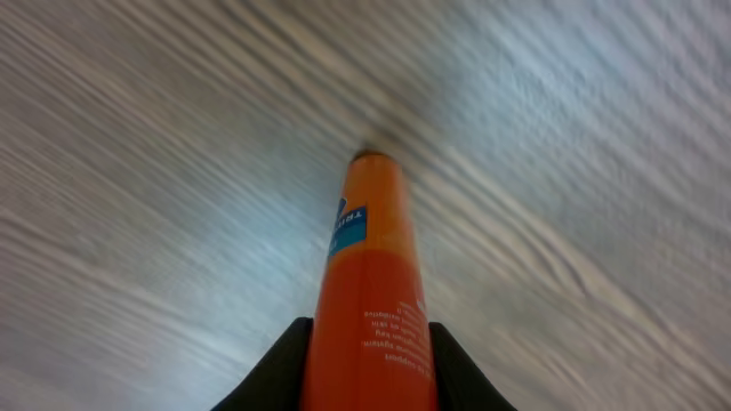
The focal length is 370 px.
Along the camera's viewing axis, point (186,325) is 0.208 m out.
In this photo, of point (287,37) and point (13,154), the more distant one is point (13,154).
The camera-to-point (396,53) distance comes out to 0.140 m.
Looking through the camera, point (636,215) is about 0.160 m away.
